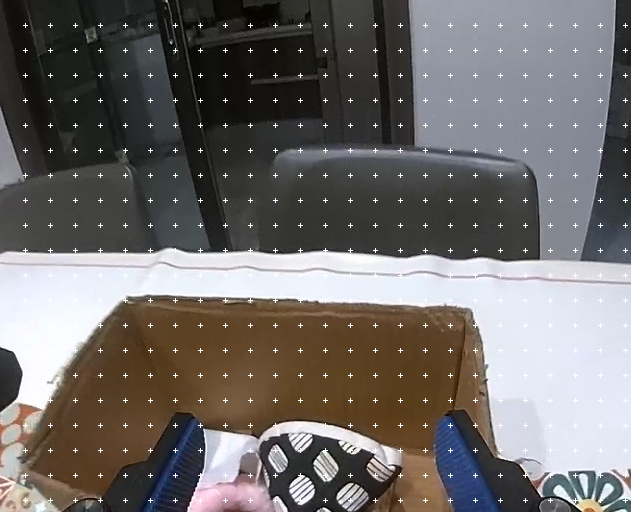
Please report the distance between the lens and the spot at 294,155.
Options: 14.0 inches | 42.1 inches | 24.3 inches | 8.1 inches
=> 24.3 inches
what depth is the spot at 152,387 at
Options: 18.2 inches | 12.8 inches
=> 12.8 inches
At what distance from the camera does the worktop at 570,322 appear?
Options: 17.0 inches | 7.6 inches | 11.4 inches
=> 17.0 inches
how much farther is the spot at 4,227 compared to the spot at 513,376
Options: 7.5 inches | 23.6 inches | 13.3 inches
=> 13.3 inches
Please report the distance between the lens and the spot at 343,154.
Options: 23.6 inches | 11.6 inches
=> 23.6 inches
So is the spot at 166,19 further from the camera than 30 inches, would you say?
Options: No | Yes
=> Yes
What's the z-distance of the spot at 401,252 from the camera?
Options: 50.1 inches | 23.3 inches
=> 23.3 inches
